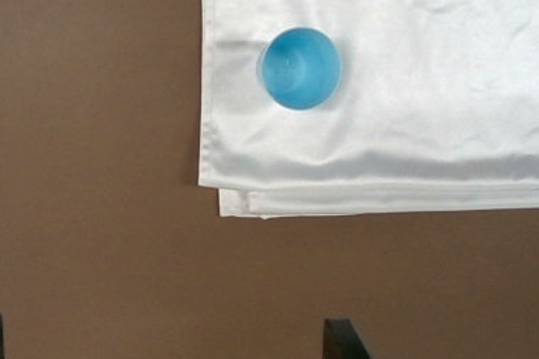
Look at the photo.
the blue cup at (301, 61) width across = 7.3 centimetres
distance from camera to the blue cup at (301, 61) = 49.5 centimetres
